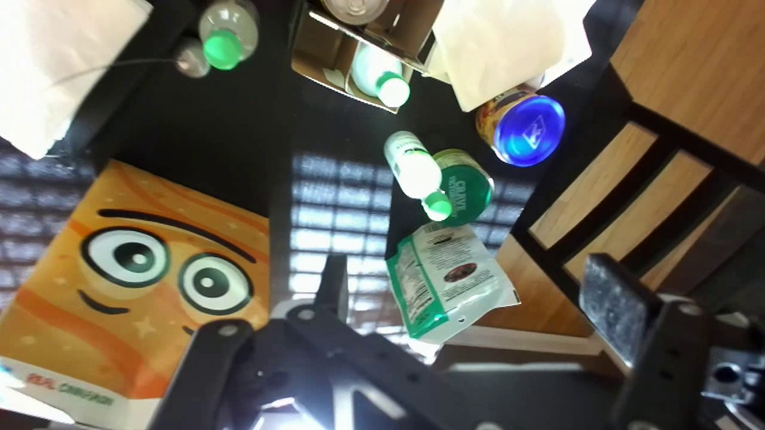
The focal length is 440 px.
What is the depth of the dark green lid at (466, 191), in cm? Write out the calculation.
Actual size ≈ 7.8 cm
Edge pixels: (466, 223), (467, 165)
Size in the image = √((467 − 466)² + (223 − 165)²) = 58 px
Distance from the camera = focal length × actual size ÷ size in the image = 440 × 7.8 ÷ 58 = 59.2 cm
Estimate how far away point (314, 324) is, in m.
0.11
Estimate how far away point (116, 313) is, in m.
0.39
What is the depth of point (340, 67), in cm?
47.0
